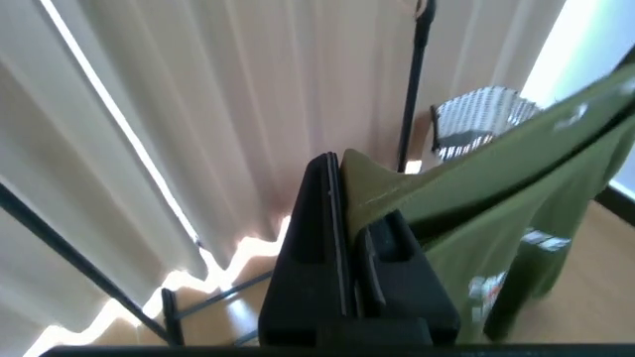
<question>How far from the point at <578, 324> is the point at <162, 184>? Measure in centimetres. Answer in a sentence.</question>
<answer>That's roughly 122.9 cm.</answer>
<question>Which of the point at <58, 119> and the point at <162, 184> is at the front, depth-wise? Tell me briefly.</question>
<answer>Going with the point at <58, 119>.</answer>
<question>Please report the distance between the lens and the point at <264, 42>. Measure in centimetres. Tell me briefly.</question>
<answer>66.9 cm or so.</answer>
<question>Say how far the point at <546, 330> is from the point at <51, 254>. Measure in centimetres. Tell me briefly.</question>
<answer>~135.5 cm</answer>
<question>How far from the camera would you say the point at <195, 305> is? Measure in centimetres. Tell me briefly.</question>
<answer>Somewhere near 105.0 cm.</answer>
